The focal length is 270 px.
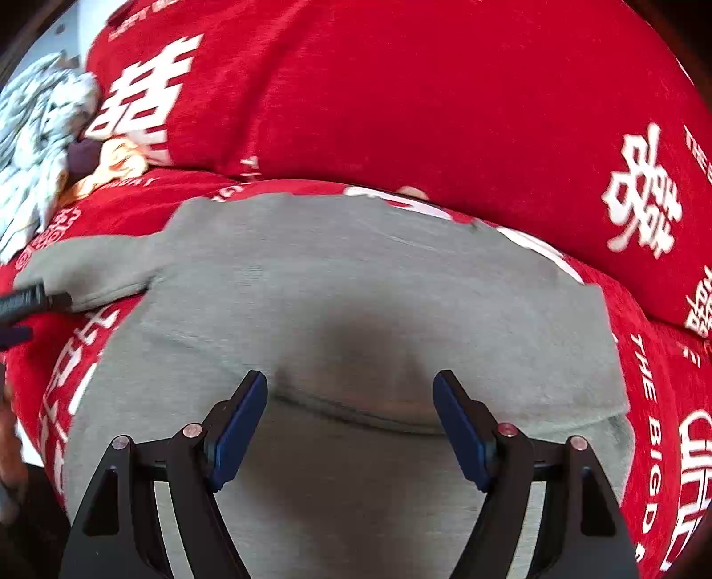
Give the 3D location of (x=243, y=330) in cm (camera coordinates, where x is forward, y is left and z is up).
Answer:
(17.3, 7.1, -1.7)

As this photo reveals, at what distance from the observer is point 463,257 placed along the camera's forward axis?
0.815 ft

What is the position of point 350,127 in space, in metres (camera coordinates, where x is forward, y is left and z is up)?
(0.287, -0.002, 0.218)

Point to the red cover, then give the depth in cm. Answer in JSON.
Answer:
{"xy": [400, 98], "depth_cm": 24.3}

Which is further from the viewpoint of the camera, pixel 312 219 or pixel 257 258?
pixel 312 219

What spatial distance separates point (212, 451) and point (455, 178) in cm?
34.6

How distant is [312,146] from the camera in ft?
1.058

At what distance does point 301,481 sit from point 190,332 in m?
0.119

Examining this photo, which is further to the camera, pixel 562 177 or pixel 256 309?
pixel 562 177

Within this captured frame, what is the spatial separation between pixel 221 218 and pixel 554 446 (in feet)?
1.091

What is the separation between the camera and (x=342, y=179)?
35.7cm

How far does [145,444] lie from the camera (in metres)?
0.063

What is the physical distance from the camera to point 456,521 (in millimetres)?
101

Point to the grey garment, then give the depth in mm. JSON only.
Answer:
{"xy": [356, 276], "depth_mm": 217}

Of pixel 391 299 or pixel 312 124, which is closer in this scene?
pixel 391 299

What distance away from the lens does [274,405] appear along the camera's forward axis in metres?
0.142

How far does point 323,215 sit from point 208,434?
0.252 m

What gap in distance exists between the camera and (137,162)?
397 millimetres

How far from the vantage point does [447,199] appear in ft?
1.066
